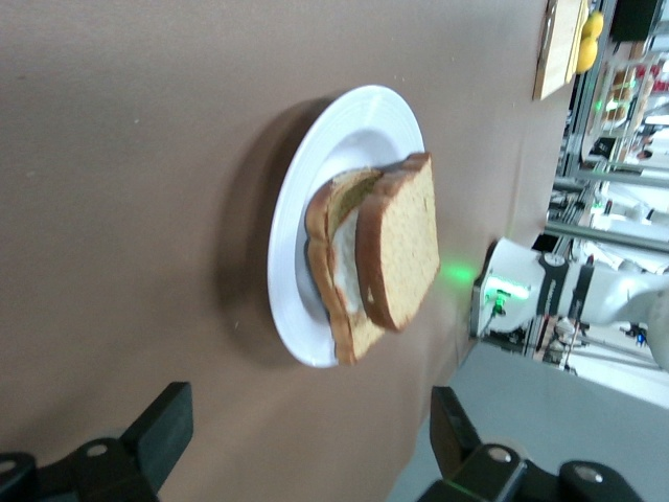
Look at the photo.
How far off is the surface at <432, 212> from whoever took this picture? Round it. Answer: Around 0.36 m.
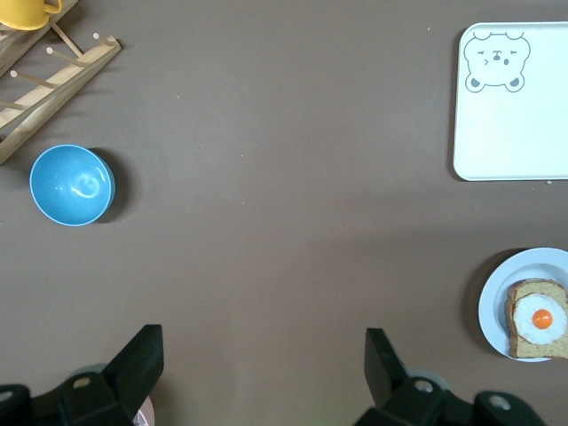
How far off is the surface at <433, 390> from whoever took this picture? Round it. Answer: Around 0.10 m.
